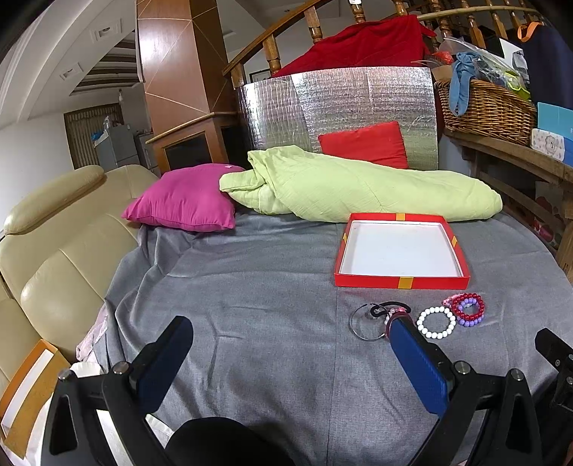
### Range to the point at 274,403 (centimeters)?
~25.1 centimeters.

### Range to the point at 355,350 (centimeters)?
~29.7 centimeters.

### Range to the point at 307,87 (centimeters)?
~99.8 centimeters.

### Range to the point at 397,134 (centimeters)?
~97.4 centimeters.

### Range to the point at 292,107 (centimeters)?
~106.7 centimeters.

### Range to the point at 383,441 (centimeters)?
~17.0 centimeters.

